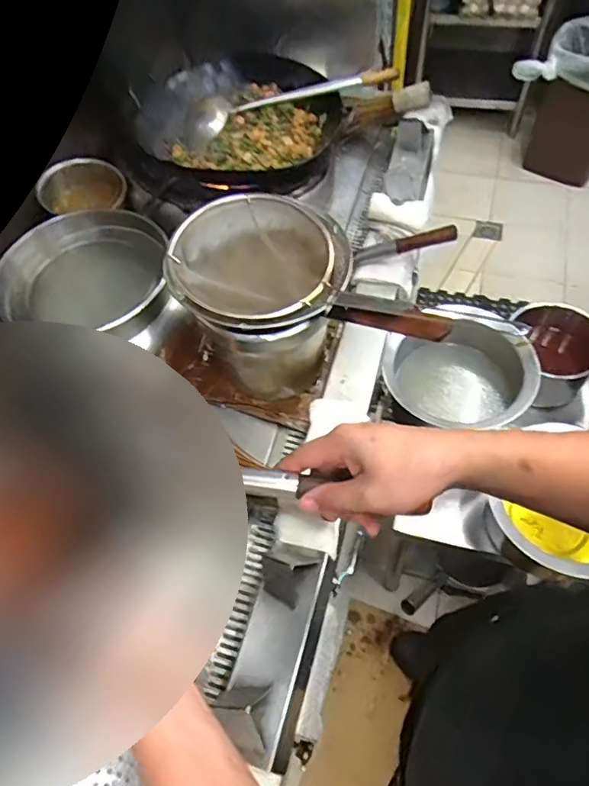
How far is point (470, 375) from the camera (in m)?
0.948
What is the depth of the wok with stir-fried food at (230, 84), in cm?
109.9
